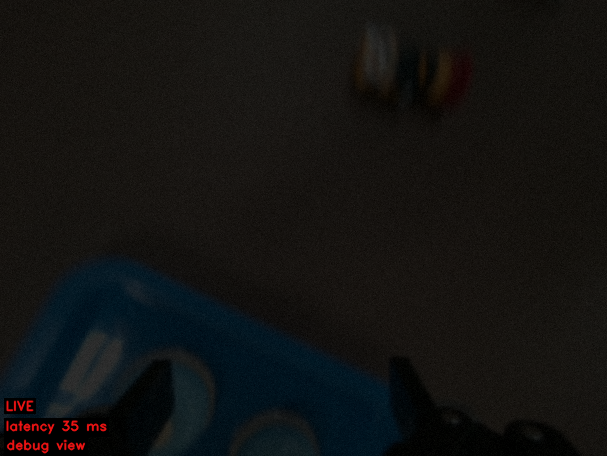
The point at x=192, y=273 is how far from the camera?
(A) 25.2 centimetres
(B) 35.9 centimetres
(A) 25.2 centimetres
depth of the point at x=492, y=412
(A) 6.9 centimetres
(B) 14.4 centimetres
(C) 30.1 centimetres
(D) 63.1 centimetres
(C) 30.1 centimetres
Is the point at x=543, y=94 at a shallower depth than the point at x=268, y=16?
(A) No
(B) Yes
(A) No
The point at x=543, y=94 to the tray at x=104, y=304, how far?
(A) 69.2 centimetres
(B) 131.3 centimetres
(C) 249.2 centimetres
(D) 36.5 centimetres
(D) 36.5 centimetres
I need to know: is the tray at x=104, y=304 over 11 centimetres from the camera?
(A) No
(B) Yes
(B) Yes
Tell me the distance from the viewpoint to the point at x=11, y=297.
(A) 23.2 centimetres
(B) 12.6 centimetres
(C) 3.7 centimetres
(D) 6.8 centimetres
(A) 23.2 centimetres
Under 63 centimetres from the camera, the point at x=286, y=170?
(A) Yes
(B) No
(A) Yes
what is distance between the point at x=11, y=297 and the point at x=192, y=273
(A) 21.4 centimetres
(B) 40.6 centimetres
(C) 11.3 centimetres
(C) 11.3 centimetres
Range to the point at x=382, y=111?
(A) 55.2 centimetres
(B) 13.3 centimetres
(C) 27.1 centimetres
(C) 27.1 centimetres
